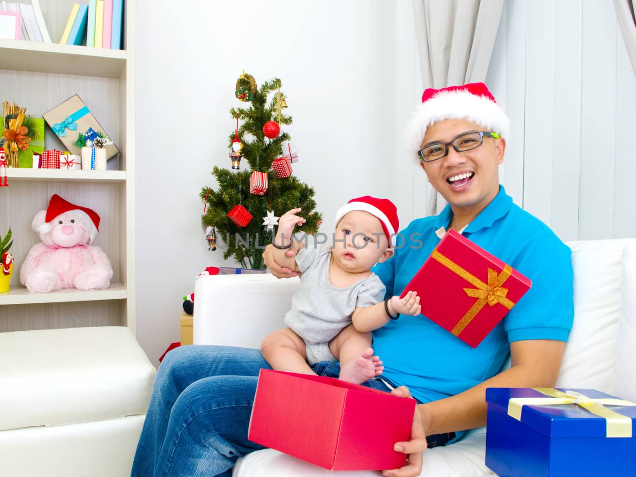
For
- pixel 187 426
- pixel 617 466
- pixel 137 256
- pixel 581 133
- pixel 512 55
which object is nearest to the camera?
pixel 617 466

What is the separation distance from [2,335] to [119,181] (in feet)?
3.20

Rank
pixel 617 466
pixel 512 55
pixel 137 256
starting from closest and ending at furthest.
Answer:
pixel 617 466, pixel 512 55, pixel 137 256

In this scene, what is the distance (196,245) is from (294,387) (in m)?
2.23

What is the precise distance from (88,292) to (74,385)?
3.38ft

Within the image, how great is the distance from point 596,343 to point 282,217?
0.73 m

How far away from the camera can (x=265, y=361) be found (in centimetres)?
128

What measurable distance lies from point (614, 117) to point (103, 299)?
7.89ft

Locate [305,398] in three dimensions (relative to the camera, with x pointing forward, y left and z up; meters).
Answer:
(0.83, 0.02, -0.26)

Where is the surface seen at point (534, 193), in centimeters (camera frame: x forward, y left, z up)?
(220, -92, 19)

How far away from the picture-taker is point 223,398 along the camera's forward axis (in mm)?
1000

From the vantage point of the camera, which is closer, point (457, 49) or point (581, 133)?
point (581, 133)

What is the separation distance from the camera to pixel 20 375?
1415 mm

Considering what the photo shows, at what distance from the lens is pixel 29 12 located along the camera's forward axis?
235 centimetres

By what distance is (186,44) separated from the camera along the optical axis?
114 inches

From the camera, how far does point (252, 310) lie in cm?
153

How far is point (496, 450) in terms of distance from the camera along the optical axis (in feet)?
2.76

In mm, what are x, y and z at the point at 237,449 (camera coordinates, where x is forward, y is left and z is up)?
(1003, 156, -409)

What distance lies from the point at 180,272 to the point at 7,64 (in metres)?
1.32

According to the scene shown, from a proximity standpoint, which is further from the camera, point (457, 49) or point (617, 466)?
point (457, 49)

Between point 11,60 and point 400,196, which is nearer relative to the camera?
point 11,60

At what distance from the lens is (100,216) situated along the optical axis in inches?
107

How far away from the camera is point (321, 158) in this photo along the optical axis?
321 centimetres
